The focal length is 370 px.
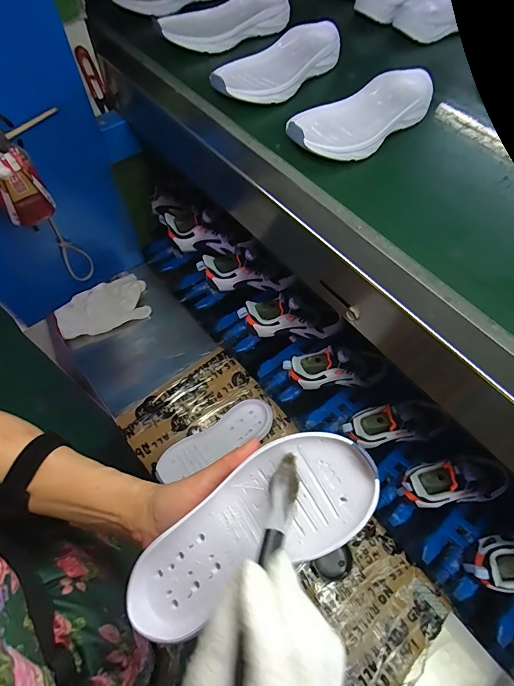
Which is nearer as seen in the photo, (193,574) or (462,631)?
(193,574)

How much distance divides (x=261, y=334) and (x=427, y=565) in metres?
0.493

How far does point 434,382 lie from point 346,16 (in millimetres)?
670

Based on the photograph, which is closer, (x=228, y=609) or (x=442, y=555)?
(x=228, y=609)

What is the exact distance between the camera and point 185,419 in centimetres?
66.5

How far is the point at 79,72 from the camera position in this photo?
534 mm

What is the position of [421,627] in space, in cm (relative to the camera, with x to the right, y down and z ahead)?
(23.6, 40.9, 53.4)

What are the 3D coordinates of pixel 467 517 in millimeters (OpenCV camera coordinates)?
(364, 301, 642)

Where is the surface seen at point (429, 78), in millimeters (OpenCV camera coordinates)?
(220, -338, 475)

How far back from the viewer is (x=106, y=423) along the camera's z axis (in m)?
1.315

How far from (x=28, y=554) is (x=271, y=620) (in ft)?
0.852

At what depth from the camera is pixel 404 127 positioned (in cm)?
47.2

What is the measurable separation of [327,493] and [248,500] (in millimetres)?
64

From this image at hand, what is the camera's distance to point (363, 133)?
447 millimetres

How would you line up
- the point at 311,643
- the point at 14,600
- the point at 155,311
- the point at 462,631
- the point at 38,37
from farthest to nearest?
the point at 155,311, the point at 462,631, the point at 38,37, the point at 14,600, the point at 311,643

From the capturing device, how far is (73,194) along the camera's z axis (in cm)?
72.2

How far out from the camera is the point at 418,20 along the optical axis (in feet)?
1.864

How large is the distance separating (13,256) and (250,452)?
620mm

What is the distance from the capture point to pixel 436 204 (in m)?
0.423

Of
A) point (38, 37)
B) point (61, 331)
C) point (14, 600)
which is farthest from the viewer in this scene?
point (61, 331)

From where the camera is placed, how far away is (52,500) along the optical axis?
1.032 ft

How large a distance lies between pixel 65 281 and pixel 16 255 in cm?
9.2

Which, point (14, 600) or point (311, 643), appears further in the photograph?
point (14, 600)
